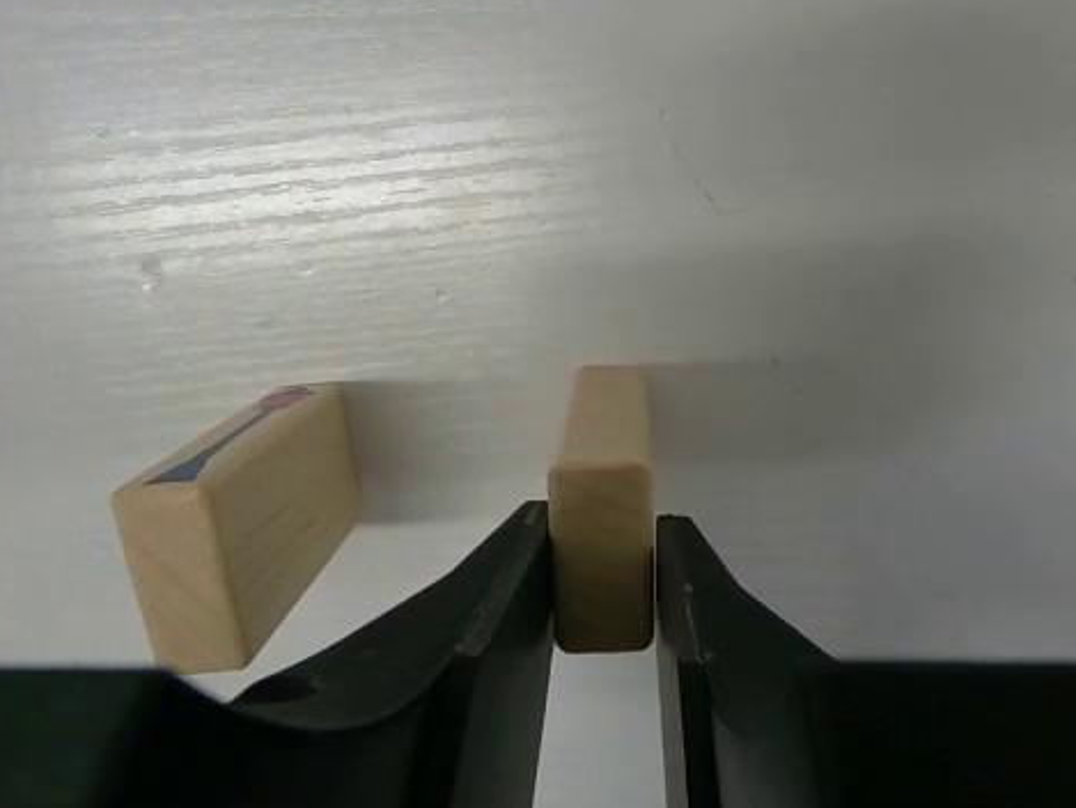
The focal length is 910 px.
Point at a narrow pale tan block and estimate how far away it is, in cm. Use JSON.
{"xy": [232, 522], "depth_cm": 13.1}
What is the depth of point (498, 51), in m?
0.164
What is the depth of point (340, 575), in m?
0.192
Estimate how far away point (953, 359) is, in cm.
18.0
